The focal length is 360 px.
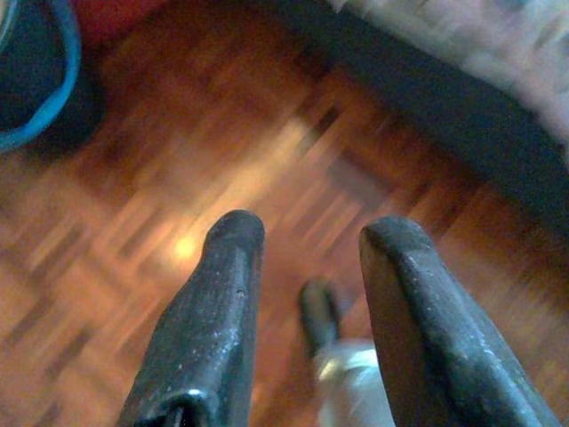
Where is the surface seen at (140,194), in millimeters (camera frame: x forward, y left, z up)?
(716, 288, 38)

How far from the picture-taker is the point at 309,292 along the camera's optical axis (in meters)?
0.651

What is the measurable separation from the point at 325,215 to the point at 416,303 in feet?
2.060

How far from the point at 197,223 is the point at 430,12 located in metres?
0.508

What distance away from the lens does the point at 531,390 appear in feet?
0.178

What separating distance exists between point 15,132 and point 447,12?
61.6 centimetres

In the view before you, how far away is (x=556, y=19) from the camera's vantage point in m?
0.354

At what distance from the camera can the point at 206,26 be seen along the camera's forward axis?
807mm

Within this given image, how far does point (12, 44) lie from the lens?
43.3 cm

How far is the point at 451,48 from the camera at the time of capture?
1.501ft

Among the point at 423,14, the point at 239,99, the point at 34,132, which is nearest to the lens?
the point at 423,14

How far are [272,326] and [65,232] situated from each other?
0.449 metres

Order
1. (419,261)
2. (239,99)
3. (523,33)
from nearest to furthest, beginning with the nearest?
(419,261) < (523,33) < (239,99)

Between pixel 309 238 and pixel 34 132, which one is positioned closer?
pixel 34 132

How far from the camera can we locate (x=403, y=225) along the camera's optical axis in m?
0.091

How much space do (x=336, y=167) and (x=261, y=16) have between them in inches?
15.85

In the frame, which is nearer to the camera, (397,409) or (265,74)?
(397,409)

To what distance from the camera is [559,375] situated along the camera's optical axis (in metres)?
0.644

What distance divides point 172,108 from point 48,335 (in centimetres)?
51.1

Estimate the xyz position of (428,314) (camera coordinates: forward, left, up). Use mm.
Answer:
(61, -25, -17)

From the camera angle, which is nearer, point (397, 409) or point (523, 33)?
point (397, 409)

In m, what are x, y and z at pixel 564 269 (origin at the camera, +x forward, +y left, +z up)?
(0.686, -0.546, -0.110)

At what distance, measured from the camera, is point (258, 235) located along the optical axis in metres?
0.092
